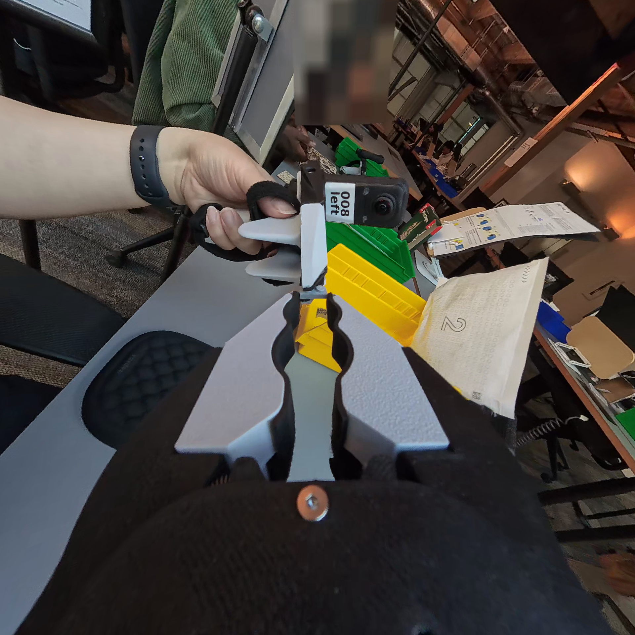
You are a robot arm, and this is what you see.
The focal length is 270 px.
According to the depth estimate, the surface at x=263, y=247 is 24.1 centimeters from the camera.
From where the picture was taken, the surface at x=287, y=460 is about 29.7 centimeters away.
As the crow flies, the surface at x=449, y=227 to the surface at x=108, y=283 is 134.6 centimeters.
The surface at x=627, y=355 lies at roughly 143.4 centimeters from the camera.
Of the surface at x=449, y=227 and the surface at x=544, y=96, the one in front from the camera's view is the surface at x=449, y=227.
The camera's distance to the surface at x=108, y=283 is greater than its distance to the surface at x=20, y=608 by 88.1 centimeters.
